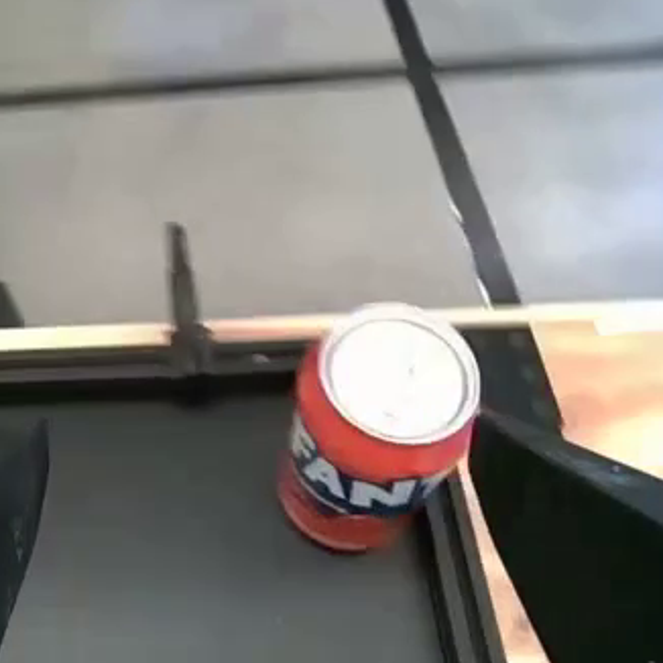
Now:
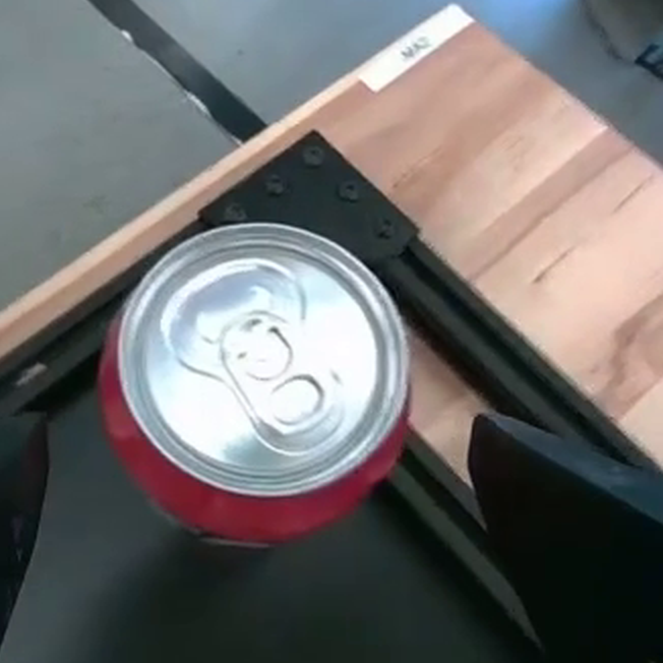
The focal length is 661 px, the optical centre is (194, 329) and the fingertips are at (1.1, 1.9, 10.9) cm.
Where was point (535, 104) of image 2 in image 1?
out of view
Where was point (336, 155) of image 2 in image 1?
[534, 349]
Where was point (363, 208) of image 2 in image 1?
[529, 390]
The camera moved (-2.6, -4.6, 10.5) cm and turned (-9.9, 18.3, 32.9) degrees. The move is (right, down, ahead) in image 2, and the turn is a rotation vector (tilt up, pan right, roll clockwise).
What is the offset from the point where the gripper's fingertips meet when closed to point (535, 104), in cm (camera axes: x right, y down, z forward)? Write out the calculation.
In image 1: out of view, so can't triangulate
Depth by eye: about 27.8 cm
Right of the camera: about 14.5 cm
Down from the camera: about -9.6 cm
Offset = (right, down, depth) - fingertips = (14.5, -9.6, 27.8) - (1.1, 1.9, 10.9) = (13.4, -11.5, 16.9) cm
Between the fingers? no
